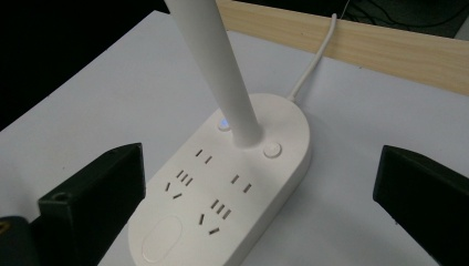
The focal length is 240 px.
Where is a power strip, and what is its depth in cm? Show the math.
Location: (220, 188)
Endpoints: (175, 154), (269, 223)
Size in the image = √((269 − 175)² + (223 − 154)²) = 117 px
Physical size ≈ 9.9 cm
Distance from the camera = focal length × physical size ÷ size in the image = 240 × 9.9 ÷ 117 = 20.3 cm
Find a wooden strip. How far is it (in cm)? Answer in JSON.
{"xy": [424, 58], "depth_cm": 25.6}
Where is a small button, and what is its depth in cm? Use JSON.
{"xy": [272, 149], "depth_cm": 18.9}
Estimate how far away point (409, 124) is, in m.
0.200
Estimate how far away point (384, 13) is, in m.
1.314
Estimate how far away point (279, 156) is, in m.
0.186
